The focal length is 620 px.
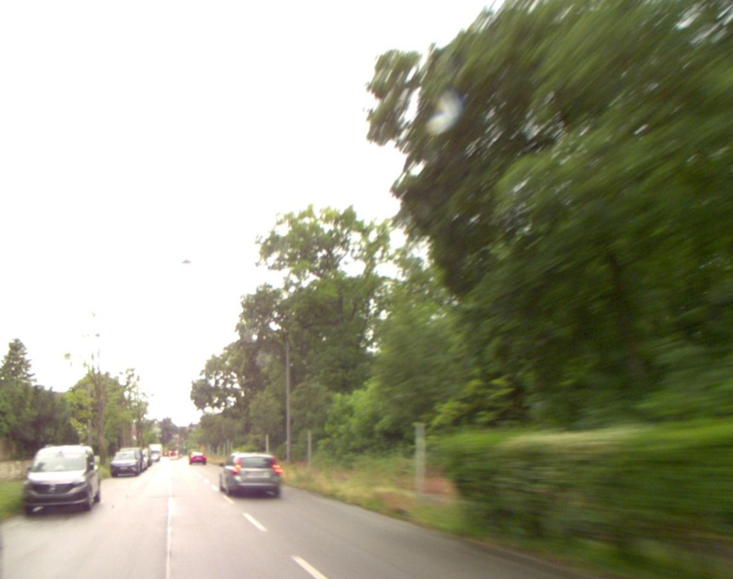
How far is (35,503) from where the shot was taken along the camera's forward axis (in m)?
13.4

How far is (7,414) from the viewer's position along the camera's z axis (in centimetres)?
2472

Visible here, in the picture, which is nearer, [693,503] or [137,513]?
[693,503]

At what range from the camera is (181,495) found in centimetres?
1943

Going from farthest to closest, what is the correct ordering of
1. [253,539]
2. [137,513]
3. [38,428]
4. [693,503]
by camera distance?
[38,428] > [137,513] > [253,539] > [693,503]

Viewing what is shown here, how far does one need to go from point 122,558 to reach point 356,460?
103 ft

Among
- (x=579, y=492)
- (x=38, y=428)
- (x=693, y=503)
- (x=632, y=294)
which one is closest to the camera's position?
(x=693, y=503)

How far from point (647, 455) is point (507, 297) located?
12161mm

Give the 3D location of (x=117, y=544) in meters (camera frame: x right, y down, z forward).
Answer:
(-4.21, 4.29, 9.61)

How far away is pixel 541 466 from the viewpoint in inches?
357

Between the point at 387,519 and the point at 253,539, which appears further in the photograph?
the point at 387,519

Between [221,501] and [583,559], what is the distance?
436 inches

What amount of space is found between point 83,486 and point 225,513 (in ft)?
12.7

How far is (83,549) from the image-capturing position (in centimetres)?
901

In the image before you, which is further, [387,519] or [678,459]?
[387,519]

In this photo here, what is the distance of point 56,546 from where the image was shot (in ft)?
30.2

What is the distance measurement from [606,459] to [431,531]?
5255 millimetres

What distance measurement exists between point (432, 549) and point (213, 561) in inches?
151

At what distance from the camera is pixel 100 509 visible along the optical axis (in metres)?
15.3

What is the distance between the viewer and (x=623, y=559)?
25.6ft

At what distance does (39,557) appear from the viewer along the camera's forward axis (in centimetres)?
817

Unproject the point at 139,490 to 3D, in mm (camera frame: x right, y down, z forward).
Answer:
(-8707, 7573, 22430)

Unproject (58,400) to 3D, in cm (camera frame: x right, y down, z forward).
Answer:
(-1806, 587, 3365)
